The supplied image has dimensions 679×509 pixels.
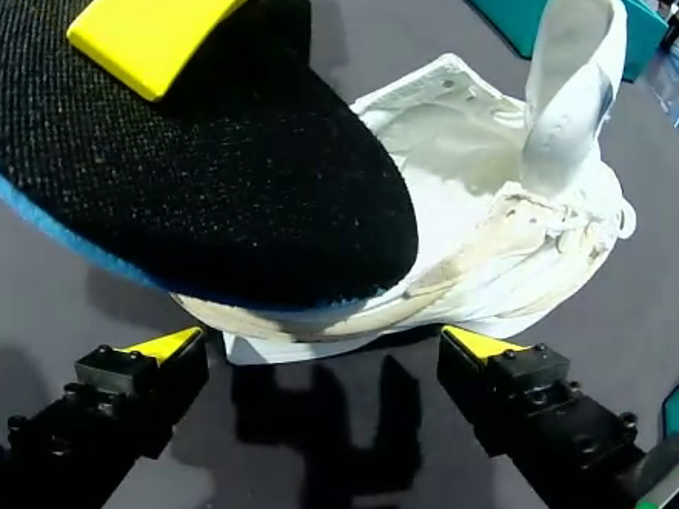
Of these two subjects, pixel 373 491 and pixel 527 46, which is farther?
pixel 527 46

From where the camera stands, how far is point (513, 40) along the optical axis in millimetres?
303

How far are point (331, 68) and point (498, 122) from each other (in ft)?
0.652

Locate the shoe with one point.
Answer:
(502,223)

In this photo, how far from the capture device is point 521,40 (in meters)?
0.290

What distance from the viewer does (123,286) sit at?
181 millimetres

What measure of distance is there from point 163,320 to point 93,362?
122 millimetres

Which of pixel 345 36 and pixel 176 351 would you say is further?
pixel 345 36

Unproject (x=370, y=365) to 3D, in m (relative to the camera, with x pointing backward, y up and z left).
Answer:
(-0.175, -0.062, -0.017)

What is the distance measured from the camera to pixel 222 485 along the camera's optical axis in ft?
0.467

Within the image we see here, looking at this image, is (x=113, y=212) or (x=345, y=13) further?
(x=345, y=13)

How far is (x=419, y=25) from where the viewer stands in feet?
1.017

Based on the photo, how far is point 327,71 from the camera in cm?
26.5

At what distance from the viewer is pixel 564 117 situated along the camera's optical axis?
2.50 inches

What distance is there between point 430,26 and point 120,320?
0.426 m

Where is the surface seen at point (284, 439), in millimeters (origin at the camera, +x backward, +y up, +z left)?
(-157, -102, 29)

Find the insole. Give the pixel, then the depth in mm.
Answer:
(162,156), 45 mm

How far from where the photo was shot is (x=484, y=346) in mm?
99

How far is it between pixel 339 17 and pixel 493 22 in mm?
217
